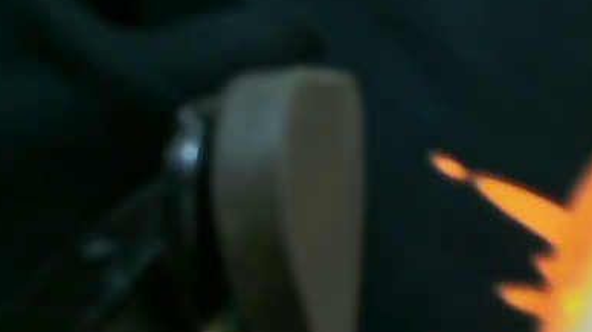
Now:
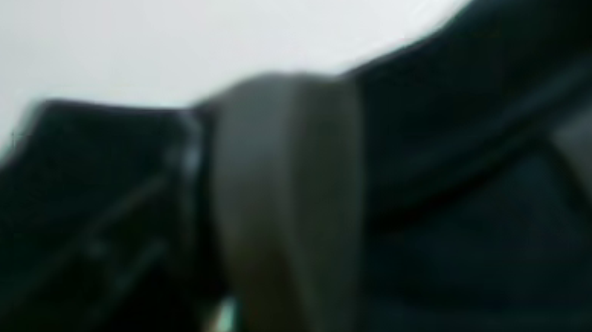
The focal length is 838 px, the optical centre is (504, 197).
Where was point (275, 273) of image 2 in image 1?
on the gripper
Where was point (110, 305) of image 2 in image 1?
on the gripper
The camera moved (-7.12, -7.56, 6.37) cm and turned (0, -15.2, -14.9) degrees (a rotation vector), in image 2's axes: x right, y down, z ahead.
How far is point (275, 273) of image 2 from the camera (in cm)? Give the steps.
In image 1: it moves with the camera, so can't triangulate
Depth by eye: about 8.5 cm
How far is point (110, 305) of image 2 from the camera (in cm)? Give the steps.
In image 1: it moves with the camera, so can't triangulate
Depth by eye: about 7.5 cm
